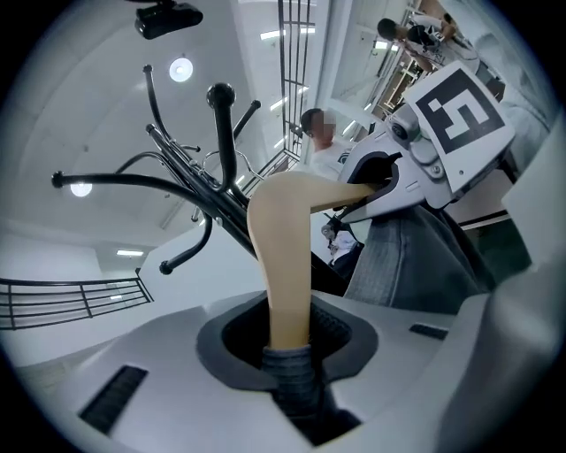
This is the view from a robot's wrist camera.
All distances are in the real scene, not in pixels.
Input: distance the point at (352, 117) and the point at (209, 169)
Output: 495 cm
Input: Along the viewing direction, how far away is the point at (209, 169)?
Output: 456 cm
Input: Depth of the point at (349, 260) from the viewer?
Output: 167 cm
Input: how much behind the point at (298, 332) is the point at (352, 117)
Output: 207 cm
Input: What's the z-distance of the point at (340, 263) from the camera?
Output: 175 cm
